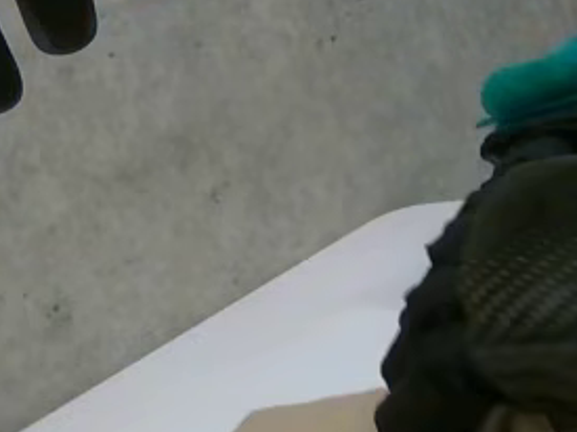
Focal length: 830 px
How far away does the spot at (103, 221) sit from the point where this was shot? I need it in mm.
about 745 mm
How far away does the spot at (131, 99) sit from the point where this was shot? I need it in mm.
about 774 mm
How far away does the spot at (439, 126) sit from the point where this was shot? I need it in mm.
about 1075 mm
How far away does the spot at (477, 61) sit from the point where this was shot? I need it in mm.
about 1135 mm
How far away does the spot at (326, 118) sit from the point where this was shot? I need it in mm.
about 939 mm
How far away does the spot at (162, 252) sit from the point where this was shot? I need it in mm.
about 784 mm
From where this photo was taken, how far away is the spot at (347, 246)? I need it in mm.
about 890 mm
